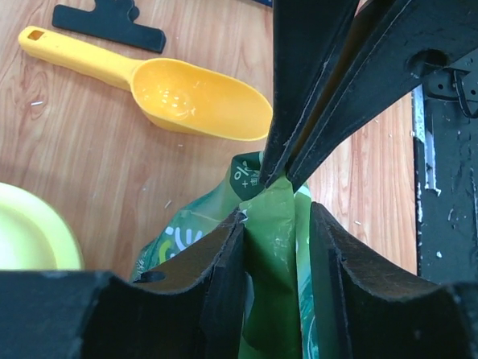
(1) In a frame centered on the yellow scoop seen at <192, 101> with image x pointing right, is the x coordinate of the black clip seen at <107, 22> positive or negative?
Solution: negative
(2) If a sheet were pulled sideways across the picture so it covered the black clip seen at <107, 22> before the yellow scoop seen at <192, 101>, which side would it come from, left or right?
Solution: left
